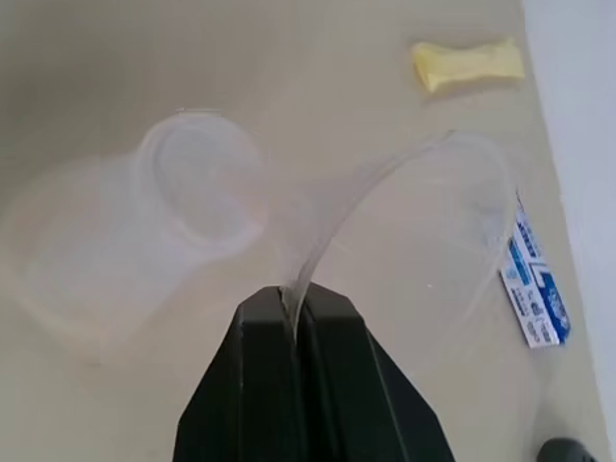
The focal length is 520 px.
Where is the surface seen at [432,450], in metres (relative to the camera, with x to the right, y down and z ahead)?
(0.015, 0.026, 0.062)

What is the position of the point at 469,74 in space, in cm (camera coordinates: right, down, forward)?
(16.7, -16.4, 56.7)

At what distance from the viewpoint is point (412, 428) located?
0.063 meters

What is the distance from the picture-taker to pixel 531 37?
741mm

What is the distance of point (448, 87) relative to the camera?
546 mm

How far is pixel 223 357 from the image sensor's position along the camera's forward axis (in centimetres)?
7.1

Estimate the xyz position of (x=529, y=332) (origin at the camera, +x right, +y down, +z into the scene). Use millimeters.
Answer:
(227, 105, 548)

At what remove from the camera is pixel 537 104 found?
2.349 feet

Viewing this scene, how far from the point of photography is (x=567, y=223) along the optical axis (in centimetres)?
69.5

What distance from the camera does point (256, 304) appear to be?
0.267ft

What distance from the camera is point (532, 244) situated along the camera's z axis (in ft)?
1.763

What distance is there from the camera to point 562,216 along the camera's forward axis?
0.698 m
